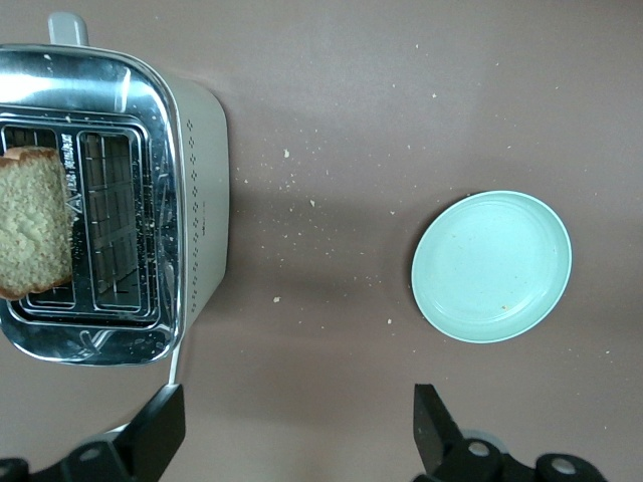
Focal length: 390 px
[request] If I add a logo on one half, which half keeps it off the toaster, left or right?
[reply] Right
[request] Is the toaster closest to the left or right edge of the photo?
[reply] Left
